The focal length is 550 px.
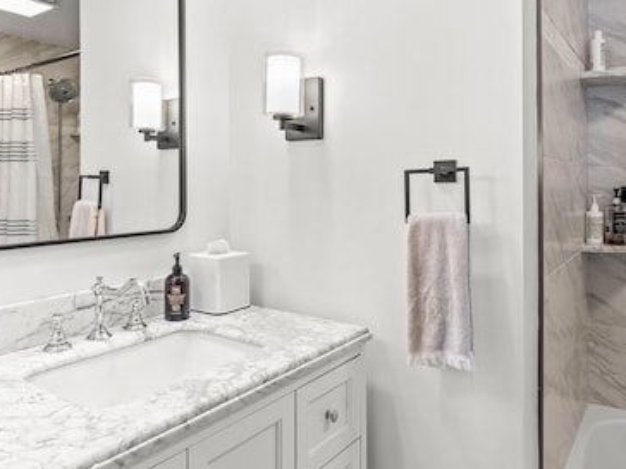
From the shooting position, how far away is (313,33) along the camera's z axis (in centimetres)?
165

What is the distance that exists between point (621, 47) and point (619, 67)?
3.2 inches

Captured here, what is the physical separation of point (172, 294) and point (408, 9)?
1063 mm

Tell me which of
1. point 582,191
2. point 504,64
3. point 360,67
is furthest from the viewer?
point 582,191

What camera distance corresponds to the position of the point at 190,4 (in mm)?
1757

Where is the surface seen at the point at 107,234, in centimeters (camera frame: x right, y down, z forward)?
(-58, 0, 158)

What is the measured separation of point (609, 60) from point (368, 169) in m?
1.26

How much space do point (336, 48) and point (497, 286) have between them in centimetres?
83

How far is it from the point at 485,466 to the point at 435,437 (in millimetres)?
144

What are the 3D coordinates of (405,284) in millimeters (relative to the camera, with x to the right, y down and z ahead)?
(259, 136, 1533)

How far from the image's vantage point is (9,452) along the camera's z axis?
89cm

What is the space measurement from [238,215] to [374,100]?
2.14 feet

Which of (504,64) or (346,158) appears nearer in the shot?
(504,64)

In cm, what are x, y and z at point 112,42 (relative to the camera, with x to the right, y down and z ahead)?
(-57, -55, 154)

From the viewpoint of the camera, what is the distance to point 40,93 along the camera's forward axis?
1.40 metres

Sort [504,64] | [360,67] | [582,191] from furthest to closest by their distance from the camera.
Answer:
[582,191] → [360,67] → [504,64]

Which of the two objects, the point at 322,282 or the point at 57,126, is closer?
the point at 57,126

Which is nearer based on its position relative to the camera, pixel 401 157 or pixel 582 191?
pixel 401 157

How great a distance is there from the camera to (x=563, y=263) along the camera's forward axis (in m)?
1.75

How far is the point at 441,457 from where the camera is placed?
59.8 inches

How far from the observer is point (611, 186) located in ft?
7.00

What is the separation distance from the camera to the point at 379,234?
1.58 meters

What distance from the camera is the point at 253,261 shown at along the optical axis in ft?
6.17
